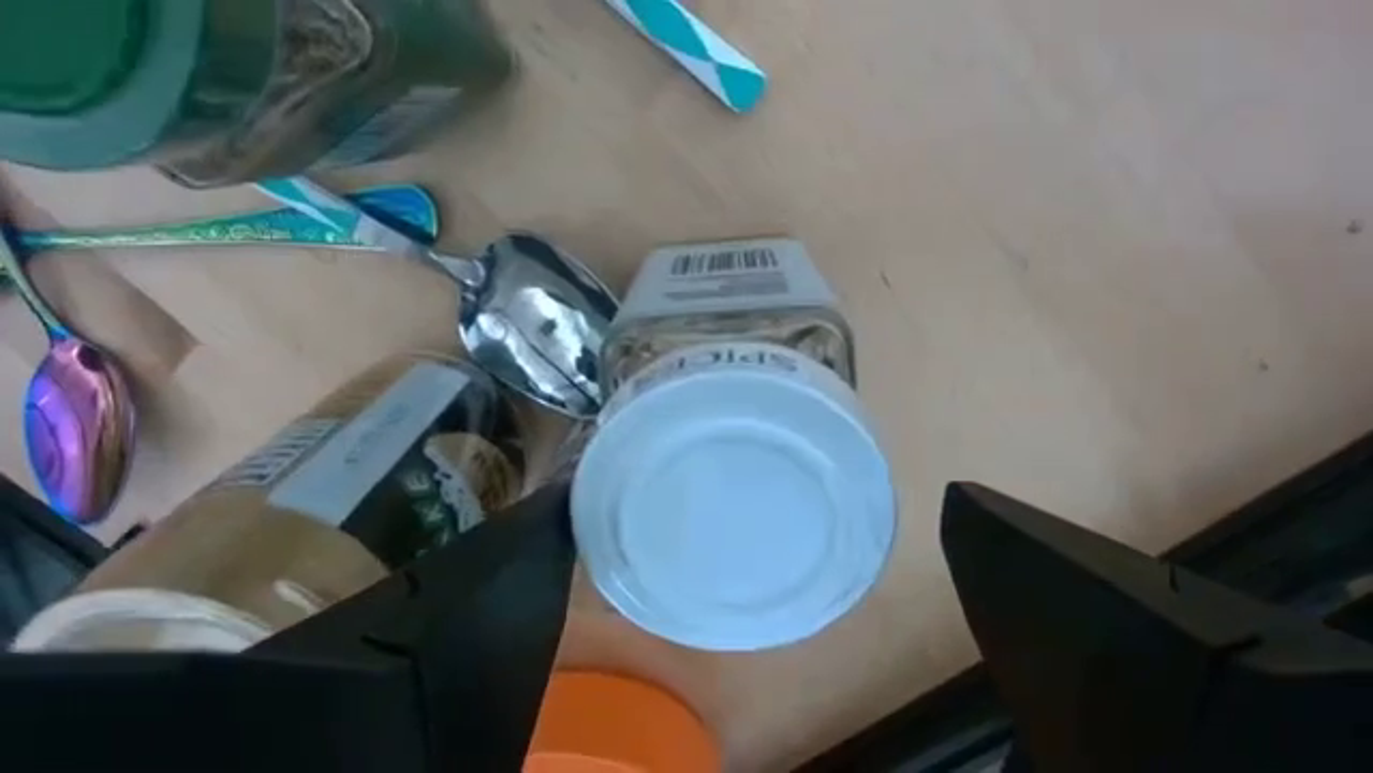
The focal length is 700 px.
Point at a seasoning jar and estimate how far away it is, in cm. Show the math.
Position in the image: (732, 482)
Endpoints: (581, 458), (874, 435)
Apparent size = sqrt((874 - 581)^2 + (458 - 435)^2) = 294 px
Real size ≈ 3.9 cm
Distance = focal length * real size / apparent size = 700 * 3.9 / 294 = 9.3 cm
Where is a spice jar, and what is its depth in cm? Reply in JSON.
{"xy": [382, 473], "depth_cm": 14.0}
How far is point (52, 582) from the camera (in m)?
0.236
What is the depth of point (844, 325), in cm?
11.6
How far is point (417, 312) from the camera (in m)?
0.195
